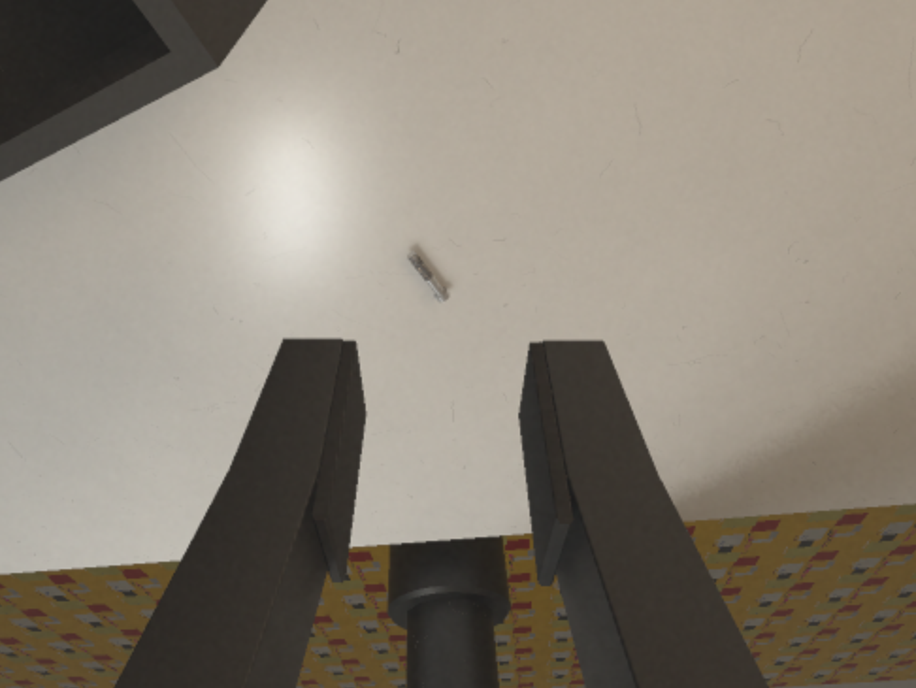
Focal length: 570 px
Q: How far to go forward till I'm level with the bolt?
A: 10.7 centimeters
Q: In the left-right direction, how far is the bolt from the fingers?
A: 0.5 centimeters left
